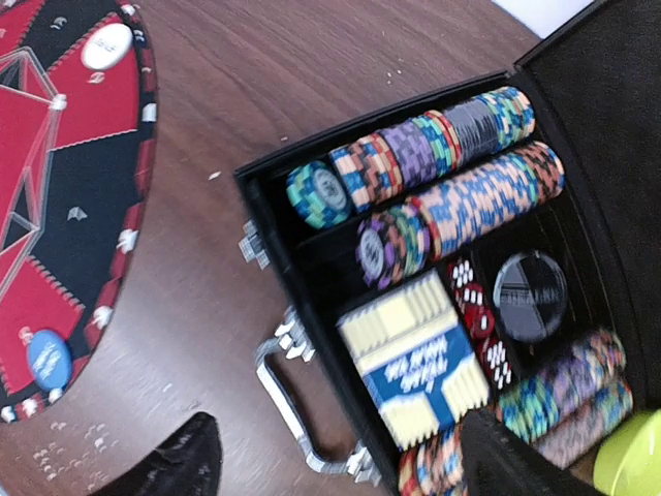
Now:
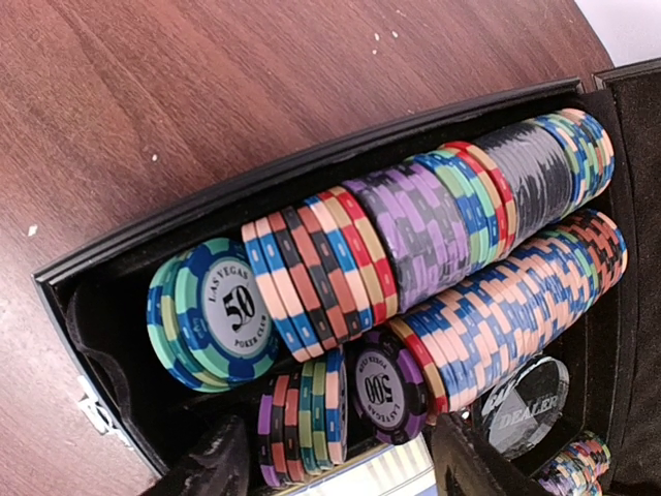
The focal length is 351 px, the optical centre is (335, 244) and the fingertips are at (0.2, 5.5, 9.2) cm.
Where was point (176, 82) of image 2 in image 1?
[292, 104]
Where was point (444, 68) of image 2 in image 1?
[429, 84]
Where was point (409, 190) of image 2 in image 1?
[406, 134]
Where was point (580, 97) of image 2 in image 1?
[507, 79]
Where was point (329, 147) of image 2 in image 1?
[365, 116]
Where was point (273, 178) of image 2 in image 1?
[339, 130]
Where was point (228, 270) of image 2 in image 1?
[324, 174]
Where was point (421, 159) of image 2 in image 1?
[411, 120]
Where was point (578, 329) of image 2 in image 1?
[553, 226]
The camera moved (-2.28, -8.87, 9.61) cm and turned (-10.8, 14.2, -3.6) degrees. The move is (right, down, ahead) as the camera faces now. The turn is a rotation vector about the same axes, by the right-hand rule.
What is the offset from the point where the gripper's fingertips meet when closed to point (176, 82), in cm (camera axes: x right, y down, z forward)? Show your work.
In image 1: (292, 104)
Lens distortion: noticeable, but triangulation still works here
Corrected for the turn = (292, 104) rotated by (10.8, -14.2, 3.6) degrees = (202, 1)
Parallax in y = 1 - 82 = -81 px
Pixels from centre = 1 - 244 = -243 px
Depth = (focal length * move down - pixels from centre * move ahead) / parallax = (351 * (-8.87) - (-243) * 9.61) / (-81) = (-3113.37 - (-2335.23)) / (-81) = -778.14 / (-81) = 9.6 cm
Right of the camera: about -5.0 cm
Down from the camera: about -5.1 cm
Offset = (right, down, depth) - fingertips = (-5.0, -5.1, 9.6) - (0.2, 5.5, 9.2) = (-5.2, -10.6, 0.4) cm
Between the fingers? no
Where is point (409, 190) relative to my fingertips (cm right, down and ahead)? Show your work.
In image 1: (406, 134)
Lens distortion: too large to triangulate
Estimated depth: about 8.6 cm
Right of the camera = (x - centre x) * depth / focal length = (409 - 335) * 8.6 / 351 = 1.8 cm
Down from the camera = (y - centre y) * depth / focal length = (190 - 244) * 8.6 / 351 = -1.3 cm
Offset = (right, down, depth) - fingertips = (1.8, -1.3, 8.6) - (0.2, 5.5, 9.2) = (1.6, -6.8, -0.6) cm
Between the fingers? no
